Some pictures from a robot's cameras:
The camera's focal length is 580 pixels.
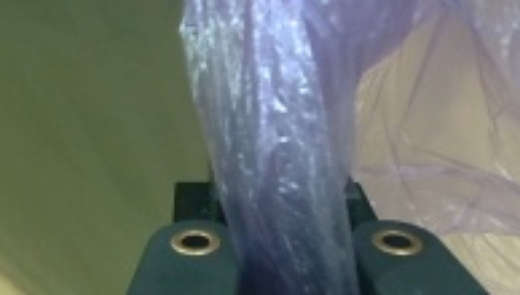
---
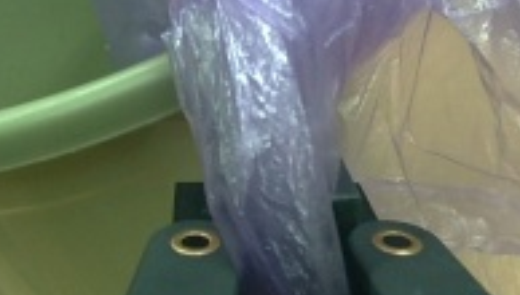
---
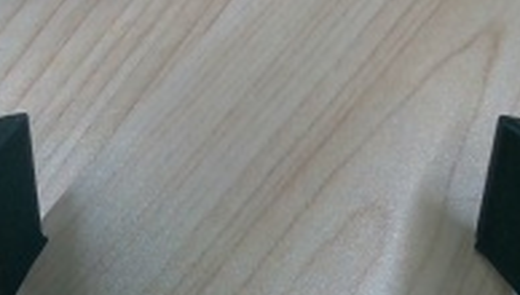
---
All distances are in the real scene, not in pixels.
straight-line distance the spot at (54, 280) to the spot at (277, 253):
0.038 meters
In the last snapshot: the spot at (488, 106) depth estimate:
0.118 meters
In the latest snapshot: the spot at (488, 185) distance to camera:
0.092 meters
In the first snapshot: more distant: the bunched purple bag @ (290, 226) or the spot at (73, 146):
the spot at (73, 146)
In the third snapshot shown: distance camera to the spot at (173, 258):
0.100 meters
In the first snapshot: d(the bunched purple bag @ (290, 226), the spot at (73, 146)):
0.125 meters
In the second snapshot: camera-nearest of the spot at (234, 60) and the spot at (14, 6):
the spot at (234, 60)
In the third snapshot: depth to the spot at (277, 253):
0.102 meters
